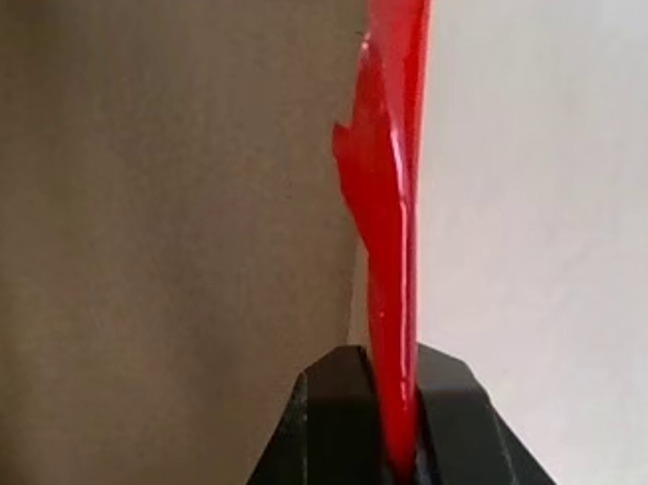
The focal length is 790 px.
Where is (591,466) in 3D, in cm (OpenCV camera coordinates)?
(6.3, 5.3, 18.0)

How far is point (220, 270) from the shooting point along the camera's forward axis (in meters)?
0.154

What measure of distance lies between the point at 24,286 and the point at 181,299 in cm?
3.3

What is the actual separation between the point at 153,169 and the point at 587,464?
11.9 centimetres

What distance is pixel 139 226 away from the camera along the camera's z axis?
0.506ft

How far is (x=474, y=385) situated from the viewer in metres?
0.074

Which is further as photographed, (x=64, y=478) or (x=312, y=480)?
(x=64, y=478)

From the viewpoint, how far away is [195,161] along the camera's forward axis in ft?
0.494

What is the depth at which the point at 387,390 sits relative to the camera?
70 millimetres

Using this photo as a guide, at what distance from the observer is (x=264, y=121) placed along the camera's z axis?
0.147 meters

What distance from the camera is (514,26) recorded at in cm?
17.8

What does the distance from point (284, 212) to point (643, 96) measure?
0.290ft

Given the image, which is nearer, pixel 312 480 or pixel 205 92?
pixel 312 480

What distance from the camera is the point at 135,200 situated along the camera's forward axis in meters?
0.153

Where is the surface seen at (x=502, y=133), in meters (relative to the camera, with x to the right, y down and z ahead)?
(0.041, -0.025, 0.179)

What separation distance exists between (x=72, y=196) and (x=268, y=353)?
0.050 metres
